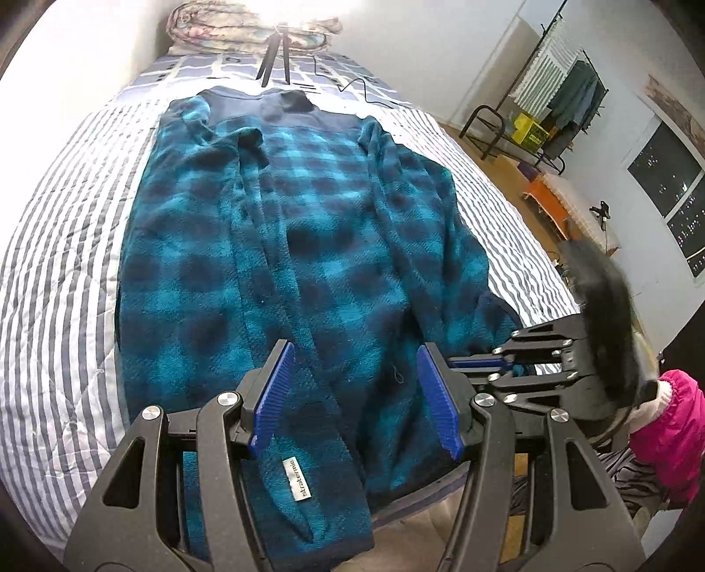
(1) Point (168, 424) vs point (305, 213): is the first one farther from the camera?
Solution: no
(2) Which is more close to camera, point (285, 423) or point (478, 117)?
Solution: point (285, 423)
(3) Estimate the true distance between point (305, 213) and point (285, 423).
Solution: approximately 8.2 inches
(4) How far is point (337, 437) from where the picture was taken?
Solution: approximately 6.2 inches
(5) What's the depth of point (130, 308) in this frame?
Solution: approximately 5.8 inches
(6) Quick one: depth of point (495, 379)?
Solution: approximately 6.6 inches
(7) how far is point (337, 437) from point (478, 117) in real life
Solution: approximately 90.1 inches
